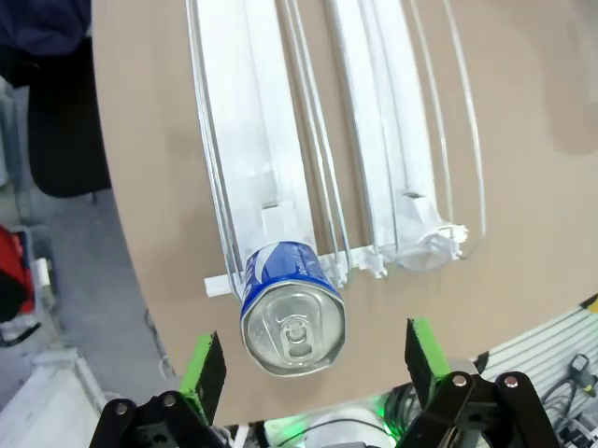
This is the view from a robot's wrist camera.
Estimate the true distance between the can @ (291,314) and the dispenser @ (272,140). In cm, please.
16.1 centimeters

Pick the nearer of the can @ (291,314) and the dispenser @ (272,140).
the can

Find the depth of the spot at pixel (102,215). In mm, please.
1116 millimeters

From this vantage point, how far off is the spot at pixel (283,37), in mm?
248 millimeters

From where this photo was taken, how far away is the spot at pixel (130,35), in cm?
22.8 centimeters

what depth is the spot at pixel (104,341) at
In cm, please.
122.2 centimeters

